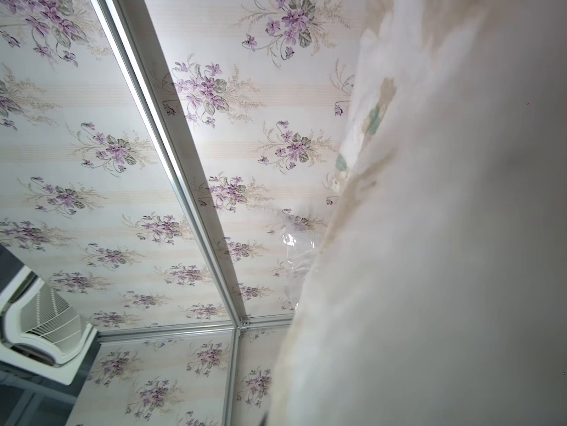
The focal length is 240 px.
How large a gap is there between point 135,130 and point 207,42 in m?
0.23

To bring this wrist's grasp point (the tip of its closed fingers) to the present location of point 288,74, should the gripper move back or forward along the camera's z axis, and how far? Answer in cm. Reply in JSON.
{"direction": "forward", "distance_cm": 35.1}

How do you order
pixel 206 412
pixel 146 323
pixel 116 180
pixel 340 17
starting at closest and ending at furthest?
pixel 340 17 → pixel 116 180 → pixel 206 412 → pixel 146 323

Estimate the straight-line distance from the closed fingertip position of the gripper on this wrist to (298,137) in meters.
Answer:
0.48

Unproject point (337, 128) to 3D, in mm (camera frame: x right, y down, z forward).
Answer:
(122, -172, 509)

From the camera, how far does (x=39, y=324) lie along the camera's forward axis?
6.493 ft

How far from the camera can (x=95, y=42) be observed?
426mm

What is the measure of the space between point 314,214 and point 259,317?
1.928 ft

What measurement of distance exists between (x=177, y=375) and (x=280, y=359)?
1.10 meters

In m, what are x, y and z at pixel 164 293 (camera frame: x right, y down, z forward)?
(-0.429, 0.274, 0.922)

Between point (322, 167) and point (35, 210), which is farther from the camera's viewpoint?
point (35, 210)

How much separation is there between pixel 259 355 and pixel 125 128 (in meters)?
0.86

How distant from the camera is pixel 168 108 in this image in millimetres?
494

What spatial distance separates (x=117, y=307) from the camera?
96.8 cm

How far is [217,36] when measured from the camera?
41.4 cm

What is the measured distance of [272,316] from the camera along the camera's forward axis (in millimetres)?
1044

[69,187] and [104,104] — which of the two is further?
[69,187]

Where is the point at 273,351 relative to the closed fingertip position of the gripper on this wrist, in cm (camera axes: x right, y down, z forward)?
(-4.3, 47.6, 89.0)

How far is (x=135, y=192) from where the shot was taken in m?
0.63

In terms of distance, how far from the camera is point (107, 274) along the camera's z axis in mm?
843

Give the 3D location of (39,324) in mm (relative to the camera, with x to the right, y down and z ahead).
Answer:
(-1808, 775, 1979)

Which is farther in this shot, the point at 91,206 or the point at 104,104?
the point at 91,206

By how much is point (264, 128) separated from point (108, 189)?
0.42 m

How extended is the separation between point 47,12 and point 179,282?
701 mm

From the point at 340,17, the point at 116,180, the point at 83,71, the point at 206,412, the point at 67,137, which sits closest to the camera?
the point at 340,17

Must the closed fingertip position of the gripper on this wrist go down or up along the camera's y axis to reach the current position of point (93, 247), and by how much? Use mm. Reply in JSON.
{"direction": "down", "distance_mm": 44}

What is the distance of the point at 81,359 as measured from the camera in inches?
90.83
